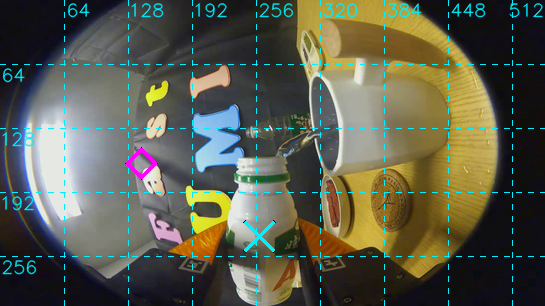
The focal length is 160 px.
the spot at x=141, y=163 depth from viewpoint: 915 mm
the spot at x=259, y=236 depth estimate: 90 mm
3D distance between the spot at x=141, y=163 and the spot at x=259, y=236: 1274 mm
